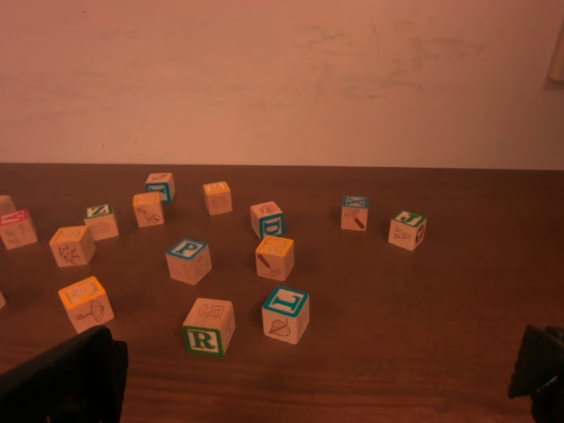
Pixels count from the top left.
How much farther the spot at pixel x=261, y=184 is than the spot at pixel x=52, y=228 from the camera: 92 mm.
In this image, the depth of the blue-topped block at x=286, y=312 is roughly 298 mm.
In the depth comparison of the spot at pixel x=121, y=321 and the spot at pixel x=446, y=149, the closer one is the spot at pixel x=121, y=321.
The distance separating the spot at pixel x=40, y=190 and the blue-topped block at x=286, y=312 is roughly 464 mm.
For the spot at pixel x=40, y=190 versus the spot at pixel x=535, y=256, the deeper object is the spot at pixel x=40, y=190.
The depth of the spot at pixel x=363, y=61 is 542 mm.
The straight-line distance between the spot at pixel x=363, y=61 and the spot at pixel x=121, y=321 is 452 mm.
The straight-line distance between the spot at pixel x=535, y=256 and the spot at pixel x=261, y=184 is 362 mm.
